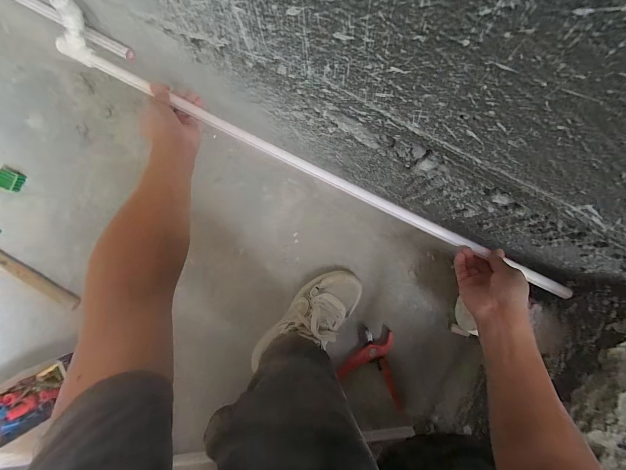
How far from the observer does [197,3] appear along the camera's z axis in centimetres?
29.2

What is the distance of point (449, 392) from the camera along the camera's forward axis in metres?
0.631

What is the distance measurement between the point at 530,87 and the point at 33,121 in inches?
36.85

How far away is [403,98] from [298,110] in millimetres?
194

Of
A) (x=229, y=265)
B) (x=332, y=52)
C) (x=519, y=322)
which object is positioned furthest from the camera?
(x=229, y=265)

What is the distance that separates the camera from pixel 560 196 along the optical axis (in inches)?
11.52

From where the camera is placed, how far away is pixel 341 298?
59.6 cm

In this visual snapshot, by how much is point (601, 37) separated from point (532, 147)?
0.360ft

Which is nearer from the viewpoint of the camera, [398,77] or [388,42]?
[388,42]

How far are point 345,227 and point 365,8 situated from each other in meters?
0.490

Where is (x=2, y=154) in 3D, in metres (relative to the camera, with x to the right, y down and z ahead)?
(-0.718, -0.186, 0.643)

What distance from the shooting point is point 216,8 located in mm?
284

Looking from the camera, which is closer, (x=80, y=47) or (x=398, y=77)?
(x=398, y=77)

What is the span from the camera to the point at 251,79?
16.06 inches

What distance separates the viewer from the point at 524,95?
0.205 metres

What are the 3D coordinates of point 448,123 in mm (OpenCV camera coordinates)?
(133, -109, 273)

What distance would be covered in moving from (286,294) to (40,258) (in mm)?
568

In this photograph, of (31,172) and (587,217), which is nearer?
(587,217)

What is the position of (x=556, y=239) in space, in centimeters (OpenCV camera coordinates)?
(35.1, 0.7, 40.2)

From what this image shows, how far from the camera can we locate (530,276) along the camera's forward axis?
18.88 inches

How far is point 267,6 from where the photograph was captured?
248mm

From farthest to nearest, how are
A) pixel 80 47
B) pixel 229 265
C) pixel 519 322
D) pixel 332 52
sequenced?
pixel 229 265
pixel 80 47
pixel 519 322
pixel 332 52

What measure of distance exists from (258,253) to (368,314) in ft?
0.978
